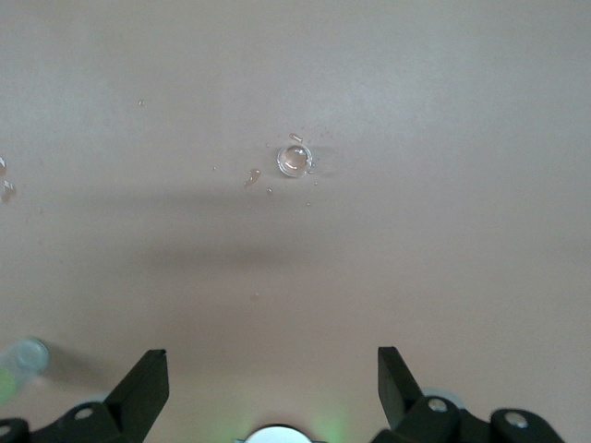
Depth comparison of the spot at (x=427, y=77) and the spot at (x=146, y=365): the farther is the spot at (x=427, y=77).
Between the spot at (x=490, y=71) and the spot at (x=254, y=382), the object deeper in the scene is the spot at (x=254, y=382).
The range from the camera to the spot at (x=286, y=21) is 54 centimetres.
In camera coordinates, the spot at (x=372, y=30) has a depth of 54 centimetres.
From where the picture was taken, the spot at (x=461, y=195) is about 60 centimetres away.
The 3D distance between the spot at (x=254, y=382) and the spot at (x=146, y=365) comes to 61 centimetres.
